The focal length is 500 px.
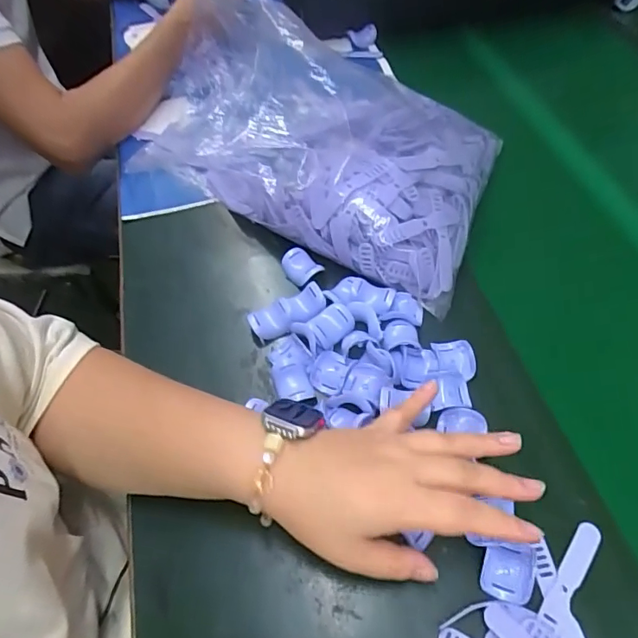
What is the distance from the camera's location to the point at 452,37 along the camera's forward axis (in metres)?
0.773

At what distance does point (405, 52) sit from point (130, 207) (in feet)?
1.731

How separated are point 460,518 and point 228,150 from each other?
0.431m

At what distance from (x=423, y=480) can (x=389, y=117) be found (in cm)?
42.4

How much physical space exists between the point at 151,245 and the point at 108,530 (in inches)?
11.47

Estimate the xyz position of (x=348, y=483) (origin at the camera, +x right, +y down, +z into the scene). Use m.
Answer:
(0.017, 0.094, 0.285)

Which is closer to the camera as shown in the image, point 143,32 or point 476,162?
point 476,162

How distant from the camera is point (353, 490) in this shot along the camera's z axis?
282 mm

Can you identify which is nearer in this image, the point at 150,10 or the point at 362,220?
the point at 362,220

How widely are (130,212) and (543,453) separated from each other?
0.480 m

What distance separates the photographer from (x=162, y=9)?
86.9 centimetres

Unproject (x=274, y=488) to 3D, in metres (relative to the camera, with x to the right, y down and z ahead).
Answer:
(-0.027, 0.101, 0.297)

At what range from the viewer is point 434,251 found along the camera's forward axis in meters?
0.455

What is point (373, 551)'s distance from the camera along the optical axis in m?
0.293

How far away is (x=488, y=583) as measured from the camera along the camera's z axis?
1.061 feet

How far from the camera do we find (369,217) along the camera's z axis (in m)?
0.441

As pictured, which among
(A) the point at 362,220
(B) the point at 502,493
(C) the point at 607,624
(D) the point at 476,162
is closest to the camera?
(B) the point at 502,493

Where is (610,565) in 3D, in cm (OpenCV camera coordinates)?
(20.5, 17.4, 35.0)

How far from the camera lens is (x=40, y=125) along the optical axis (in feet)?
1.900

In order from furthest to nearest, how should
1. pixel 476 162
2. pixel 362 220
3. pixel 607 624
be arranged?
pixel 476 162, pixel 362 220, pixel 607 624

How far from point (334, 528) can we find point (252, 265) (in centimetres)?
29.9

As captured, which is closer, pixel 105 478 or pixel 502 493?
pixel 502 493

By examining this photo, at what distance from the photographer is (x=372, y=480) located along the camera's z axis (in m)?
0.286
